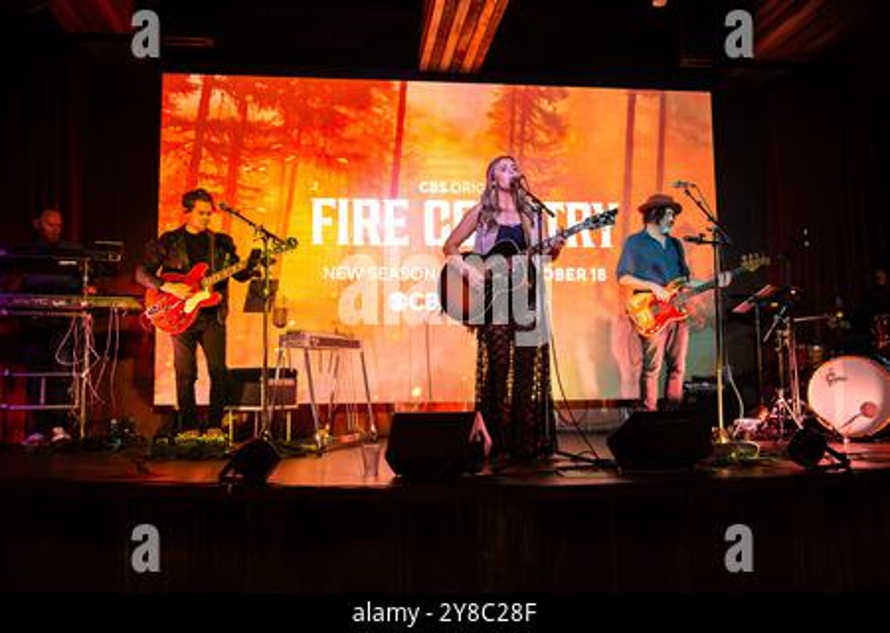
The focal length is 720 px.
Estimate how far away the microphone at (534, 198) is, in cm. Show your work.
Opposite edges: (518, 176), (554, 218)
Actual size parallel to the image plane ≈ 29.1 cm
Apparent size = sqrt((554 - 518)^2 + (218 - 176)^2) = 55 px
Depth = focal length * actual size / apparent size = 720 * 29.1 / 55 = 380.9 cm
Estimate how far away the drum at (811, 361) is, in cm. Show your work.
Opposite edges: (808, 343), (808, 375)
Actual size parallel to the image plane ≈ 26.9 cm
Apparent size = 375 - 343 = 32 px
Depth = focal length * actual size / apparent size = 720 * 26.9 / 32 = 605.2 cm
